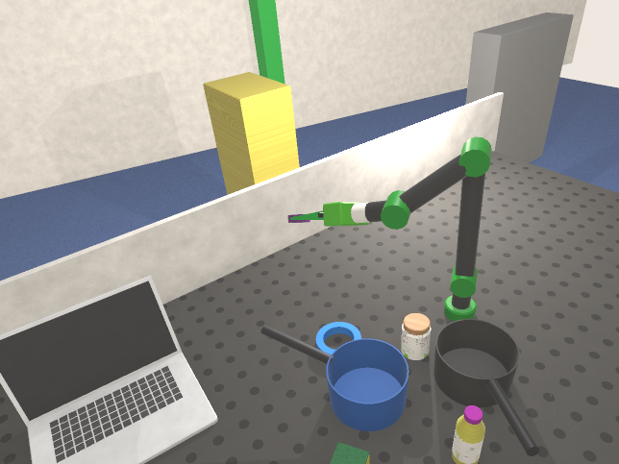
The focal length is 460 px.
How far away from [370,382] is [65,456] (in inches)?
25.44

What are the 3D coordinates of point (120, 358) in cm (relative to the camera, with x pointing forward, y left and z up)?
(105.6, 43.7, -29.5)

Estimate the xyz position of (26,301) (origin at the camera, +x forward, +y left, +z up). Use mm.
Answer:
(1081, 662, -163)

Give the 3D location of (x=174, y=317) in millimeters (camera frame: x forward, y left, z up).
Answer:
(1253, 370, -236)

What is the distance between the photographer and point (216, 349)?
1139 millimetres

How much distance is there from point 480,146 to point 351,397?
59.0 cm

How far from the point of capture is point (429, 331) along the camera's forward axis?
101.3cm

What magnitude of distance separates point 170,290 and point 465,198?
0.835 metres

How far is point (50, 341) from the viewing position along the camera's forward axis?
3.212ft

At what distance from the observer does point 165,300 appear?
1.303 metres

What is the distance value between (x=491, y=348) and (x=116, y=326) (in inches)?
33.84

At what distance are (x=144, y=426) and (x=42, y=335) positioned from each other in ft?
0.943

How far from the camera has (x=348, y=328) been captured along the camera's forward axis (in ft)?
3.691

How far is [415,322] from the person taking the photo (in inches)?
40.04

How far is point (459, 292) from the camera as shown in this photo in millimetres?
1088

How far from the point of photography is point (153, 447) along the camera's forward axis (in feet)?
2.997

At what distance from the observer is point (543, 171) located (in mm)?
1766

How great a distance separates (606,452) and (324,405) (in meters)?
0.548
